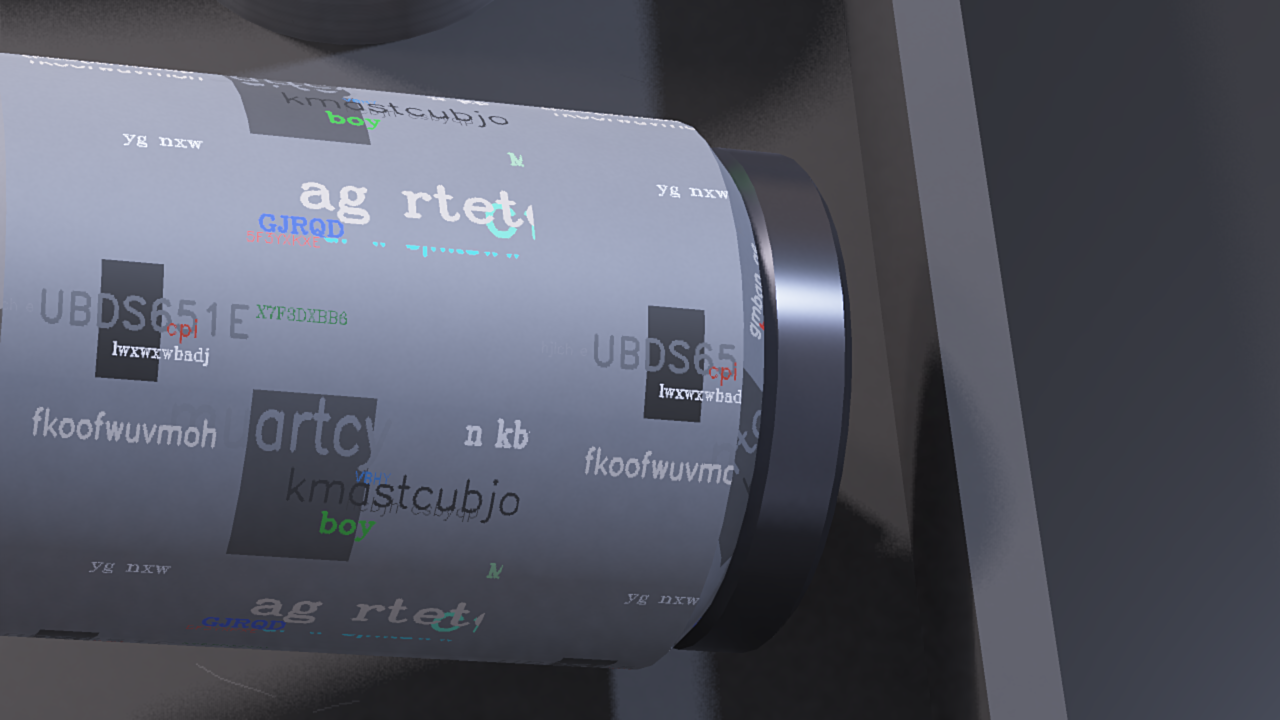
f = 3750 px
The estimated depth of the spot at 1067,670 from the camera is 66.9 cm.
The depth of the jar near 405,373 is 55.5 cm.
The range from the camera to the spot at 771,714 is 66.0 cm.
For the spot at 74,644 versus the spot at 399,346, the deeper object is the spot at 74,644.
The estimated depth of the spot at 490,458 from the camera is 56.1 cm.
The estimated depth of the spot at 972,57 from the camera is 74.8 cm.
